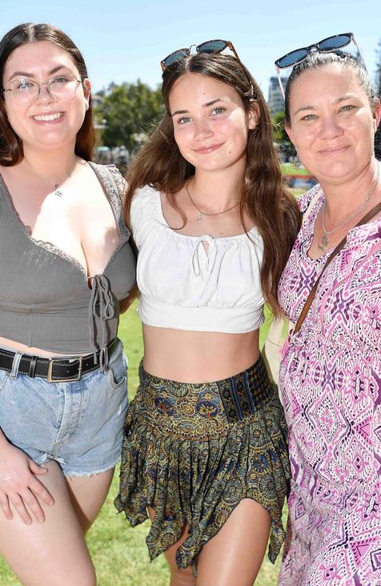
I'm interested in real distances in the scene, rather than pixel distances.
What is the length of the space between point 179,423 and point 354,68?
1.56m

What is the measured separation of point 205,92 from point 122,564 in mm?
2865

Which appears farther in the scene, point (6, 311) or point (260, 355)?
point (260, 355)

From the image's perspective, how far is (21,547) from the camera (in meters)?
2.35

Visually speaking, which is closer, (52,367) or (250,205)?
(52,367)

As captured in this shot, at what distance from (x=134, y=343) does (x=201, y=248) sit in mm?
6251

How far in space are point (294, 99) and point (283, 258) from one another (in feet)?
2.14

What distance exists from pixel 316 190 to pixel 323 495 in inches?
53.6

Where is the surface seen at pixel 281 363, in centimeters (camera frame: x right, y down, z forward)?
(38, 30, 273)

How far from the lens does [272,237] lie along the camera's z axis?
110 inches

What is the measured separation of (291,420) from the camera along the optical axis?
8.66 feet

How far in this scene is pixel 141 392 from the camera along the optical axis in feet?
9.35

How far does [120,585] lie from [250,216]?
2358 mm

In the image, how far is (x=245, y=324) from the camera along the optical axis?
8.98 ft

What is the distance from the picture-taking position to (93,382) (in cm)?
260

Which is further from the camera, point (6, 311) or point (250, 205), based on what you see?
point (250, 205)

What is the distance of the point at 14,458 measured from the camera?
2.39 metres

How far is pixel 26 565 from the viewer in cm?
233

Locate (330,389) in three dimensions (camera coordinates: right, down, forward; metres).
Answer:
(0.52, 0.36, 2.40)

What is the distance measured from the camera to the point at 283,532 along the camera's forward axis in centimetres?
268

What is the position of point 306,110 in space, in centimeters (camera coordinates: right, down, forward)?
(44, -70, 247)
